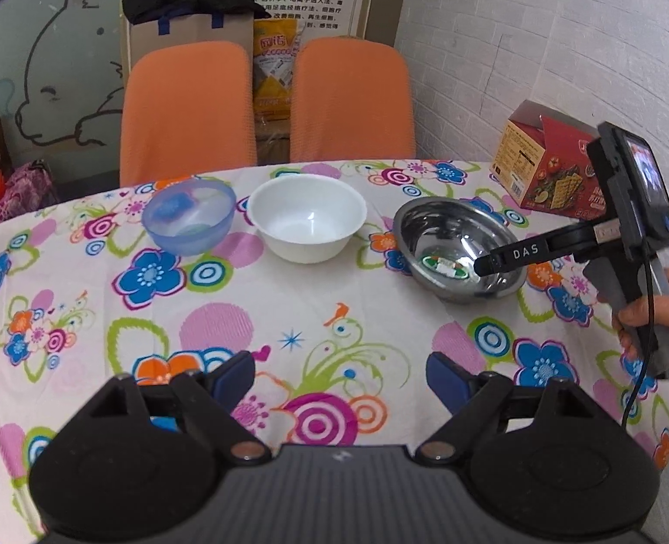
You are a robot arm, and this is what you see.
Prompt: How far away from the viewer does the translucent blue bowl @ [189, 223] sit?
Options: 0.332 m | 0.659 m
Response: 0.332 m

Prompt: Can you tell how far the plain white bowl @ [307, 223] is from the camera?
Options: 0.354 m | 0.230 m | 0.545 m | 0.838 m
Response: 0.354 m

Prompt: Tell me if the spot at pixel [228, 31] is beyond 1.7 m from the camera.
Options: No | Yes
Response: No

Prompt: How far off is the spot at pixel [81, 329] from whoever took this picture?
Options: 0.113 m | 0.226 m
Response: 0.226 m

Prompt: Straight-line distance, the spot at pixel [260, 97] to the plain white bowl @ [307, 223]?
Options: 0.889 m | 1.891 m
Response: 0.889 m

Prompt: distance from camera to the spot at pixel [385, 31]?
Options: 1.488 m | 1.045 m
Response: 1.045 m

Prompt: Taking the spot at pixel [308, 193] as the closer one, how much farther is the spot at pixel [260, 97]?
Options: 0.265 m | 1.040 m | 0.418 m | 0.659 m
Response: 0.659 m

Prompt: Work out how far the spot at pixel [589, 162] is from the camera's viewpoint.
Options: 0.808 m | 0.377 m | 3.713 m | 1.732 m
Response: 0.377 m

